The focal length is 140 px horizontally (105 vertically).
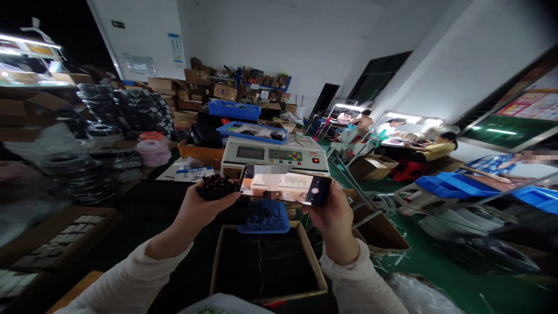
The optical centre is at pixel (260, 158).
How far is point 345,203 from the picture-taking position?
21.0cm

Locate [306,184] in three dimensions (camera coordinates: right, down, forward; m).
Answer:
(0.082, 0.061, 0.246)

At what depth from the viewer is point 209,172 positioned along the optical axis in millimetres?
803

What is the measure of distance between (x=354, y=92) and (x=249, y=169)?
539.1 cm

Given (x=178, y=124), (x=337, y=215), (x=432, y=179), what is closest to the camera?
(x=337, y=215)

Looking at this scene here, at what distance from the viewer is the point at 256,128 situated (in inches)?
28.48

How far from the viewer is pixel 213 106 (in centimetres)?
94.1

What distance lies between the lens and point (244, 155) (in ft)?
1.85

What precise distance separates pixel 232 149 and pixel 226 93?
8.582 ft

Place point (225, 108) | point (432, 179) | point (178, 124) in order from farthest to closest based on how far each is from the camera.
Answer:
point (178, 124) > point (432, 179) > point (225, 108)

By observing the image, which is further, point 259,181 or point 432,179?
point 432,179

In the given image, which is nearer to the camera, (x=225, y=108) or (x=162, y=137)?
(x=225, y=108)

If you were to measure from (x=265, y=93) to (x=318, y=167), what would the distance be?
3272 mm

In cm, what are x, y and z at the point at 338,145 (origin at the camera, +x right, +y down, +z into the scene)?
(80.8, -17.5, 141.9)

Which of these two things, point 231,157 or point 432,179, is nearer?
point 231,157

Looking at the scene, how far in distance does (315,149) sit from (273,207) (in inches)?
17.06

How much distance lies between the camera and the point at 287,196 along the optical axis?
0.814 ft

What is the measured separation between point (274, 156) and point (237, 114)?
0.59 metres

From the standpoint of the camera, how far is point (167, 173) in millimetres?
819

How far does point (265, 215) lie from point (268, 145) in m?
0.43

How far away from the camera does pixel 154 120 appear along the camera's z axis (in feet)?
6.63

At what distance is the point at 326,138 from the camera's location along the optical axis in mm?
4078

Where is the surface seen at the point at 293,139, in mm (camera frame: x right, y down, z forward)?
(168, -132, 712)
